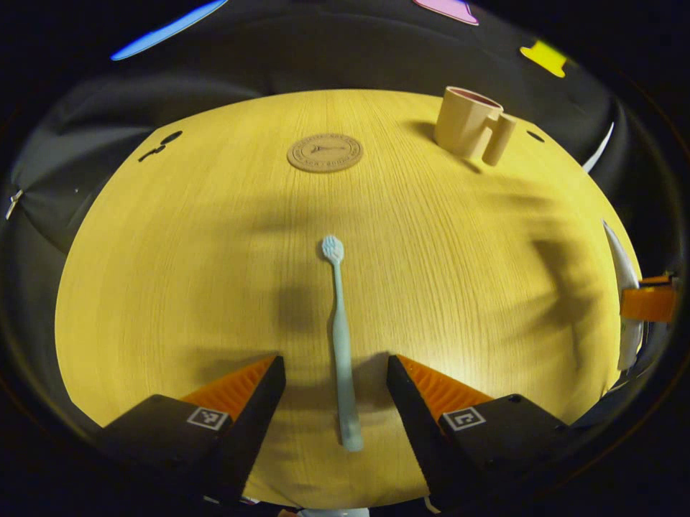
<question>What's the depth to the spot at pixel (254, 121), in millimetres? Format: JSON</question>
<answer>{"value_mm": 297}</answer>
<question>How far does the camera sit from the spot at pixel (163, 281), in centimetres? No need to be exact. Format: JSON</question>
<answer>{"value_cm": 16}</answer>
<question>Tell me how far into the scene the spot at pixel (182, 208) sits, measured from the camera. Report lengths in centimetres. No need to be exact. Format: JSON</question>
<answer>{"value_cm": 20}</answer>
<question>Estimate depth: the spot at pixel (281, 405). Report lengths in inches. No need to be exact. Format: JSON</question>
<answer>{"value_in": 5}</answer>
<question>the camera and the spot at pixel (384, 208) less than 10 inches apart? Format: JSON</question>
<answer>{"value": true}</answer>
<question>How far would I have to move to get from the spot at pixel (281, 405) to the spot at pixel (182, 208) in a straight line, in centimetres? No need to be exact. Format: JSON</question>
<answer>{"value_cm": 24}</answer>
